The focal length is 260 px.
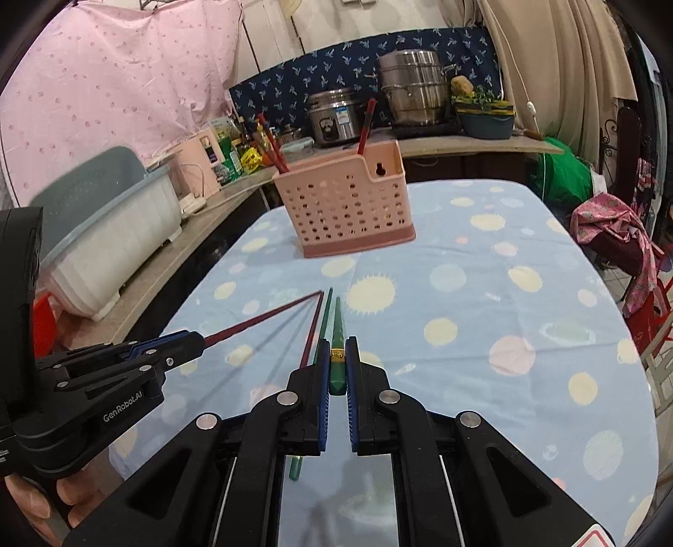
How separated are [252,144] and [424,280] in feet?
3.88

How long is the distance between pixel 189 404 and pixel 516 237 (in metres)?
0.50

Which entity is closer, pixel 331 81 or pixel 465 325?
pixel 465 325

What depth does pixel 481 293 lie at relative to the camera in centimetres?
26.7

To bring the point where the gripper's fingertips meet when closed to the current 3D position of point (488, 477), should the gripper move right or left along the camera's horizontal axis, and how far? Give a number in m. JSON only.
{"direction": "right", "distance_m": 0.035}

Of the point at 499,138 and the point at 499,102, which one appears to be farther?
the point at 499,138

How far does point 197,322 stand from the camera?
37.8cm

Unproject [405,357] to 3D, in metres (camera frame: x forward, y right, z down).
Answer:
(0.240, 0.065, 0.072)

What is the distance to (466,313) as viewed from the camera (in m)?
0.25

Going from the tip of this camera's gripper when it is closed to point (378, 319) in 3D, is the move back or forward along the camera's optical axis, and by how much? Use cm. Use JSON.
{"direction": "forward", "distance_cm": 15.8}

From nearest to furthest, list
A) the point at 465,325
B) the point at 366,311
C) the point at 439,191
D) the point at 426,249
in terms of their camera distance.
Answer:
the point at 465,325 → the point at 366,311 → the point at 426,249 → the point at 439,191

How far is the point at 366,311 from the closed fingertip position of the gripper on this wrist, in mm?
176

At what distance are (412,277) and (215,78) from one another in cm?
140.8

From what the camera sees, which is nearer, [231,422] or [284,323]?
[231,422]

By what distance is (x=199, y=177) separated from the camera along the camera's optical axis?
0.77 metres

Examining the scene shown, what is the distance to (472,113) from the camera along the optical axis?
0.67m

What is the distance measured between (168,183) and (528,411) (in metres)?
0.76

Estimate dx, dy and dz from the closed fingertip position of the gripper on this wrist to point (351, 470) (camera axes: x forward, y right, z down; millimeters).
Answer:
(40, 9, 113)

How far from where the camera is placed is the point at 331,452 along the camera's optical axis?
0.609ft

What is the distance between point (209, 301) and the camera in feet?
1.36

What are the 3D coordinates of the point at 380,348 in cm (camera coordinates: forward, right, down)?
(25.7, 4.3, 6.7)

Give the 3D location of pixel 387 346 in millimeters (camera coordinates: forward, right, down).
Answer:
(256, 49, 65)

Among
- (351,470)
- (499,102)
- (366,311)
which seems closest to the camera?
(351,470)

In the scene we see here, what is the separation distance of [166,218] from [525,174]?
1.21 m

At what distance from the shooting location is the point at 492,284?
27.1 cm

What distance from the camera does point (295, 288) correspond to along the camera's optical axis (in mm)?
376

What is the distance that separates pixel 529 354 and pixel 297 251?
39.0 centimetres
